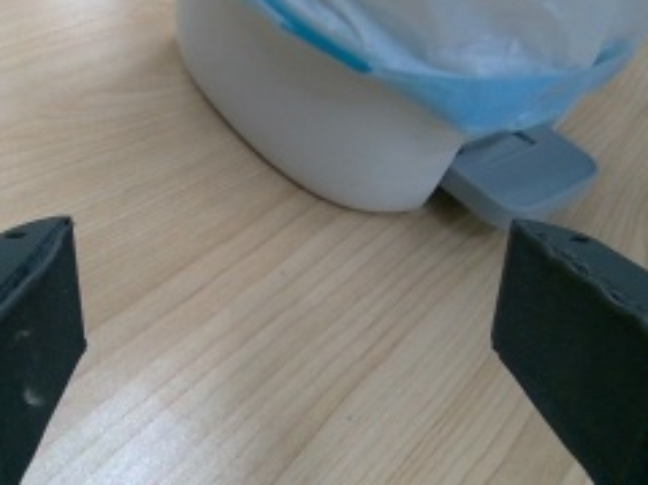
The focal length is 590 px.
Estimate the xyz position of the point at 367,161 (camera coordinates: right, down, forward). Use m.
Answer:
(0.016, -0.031, 0.233)

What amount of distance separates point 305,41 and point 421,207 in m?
0.10

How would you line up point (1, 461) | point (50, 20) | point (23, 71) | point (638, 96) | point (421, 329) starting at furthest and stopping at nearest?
point (638, 96), point (50, 20), point (23, 71), point (421, 329), point (1, 461)

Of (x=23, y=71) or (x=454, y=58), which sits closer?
(x=454, y=58)

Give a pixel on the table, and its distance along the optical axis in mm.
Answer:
[220,345], 195 mm

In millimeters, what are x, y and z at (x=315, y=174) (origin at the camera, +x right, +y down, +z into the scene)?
(-4, -28, 248)

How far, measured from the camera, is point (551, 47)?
194 mm

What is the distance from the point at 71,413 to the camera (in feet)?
0.55

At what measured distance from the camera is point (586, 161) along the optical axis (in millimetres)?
269

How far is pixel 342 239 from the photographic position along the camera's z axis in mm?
243

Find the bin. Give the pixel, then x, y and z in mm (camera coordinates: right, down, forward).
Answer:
(315,128), at (-4, -44, 233)

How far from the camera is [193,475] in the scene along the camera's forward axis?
16.4cm

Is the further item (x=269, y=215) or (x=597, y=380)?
(x=269, y=215)

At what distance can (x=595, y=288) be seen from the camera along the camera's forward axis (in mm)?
87

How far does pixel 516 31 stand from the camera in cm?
18.5

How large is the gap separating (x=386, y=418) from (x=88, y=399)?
0.10m

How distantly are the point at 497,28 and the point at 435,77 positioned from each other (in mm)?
22

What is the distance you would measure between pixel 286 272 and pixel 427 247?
64 millimetres

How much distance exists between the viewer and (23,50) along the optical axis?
27.6 centimetres

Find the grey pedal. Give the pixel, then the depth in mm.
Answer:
[527,174], 253 mm
